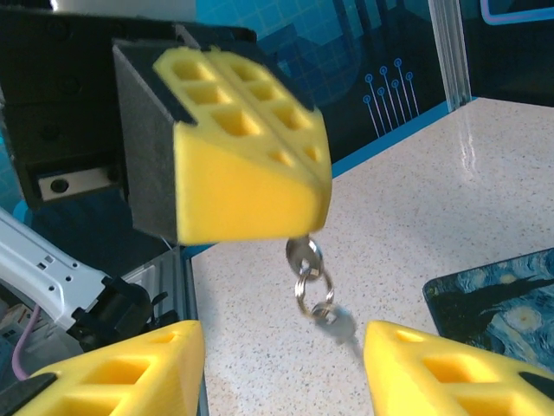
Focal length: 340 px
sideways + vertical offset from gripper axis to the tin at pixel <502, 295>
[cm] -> 18 to the right; 11 down
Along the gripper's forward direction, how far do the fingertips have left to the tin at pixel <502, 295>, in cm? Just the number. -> 15
